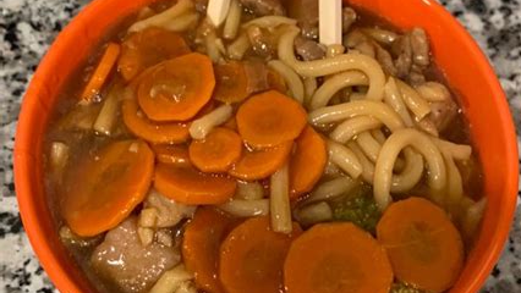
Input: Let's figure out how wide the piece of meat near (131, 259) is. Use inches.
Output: 1.0
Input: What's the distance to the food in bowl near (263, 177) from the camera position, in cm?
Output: 41.6
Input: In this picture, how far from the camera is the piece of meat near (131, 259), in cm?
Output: 40.5
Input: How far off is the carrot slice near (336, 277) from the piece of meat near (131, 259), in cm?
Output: 6.6
